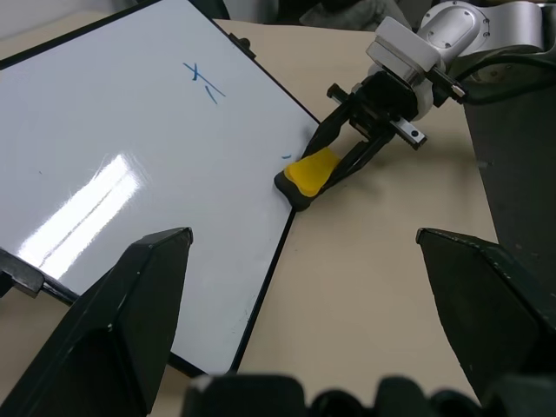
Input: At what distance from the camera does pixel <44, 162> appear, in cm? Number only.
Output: 17.5
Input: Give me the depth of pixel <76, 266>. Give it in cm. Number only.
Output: 16.4
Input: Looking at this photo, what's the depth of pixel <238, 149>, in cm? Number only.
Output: 27.3
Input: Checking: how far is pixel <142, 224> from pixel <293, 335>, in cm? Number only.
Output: 11.2
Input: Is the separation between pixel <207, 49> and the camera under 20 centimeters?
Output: Nope.
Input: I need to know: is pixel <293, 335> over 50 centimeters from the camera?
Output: Nope.
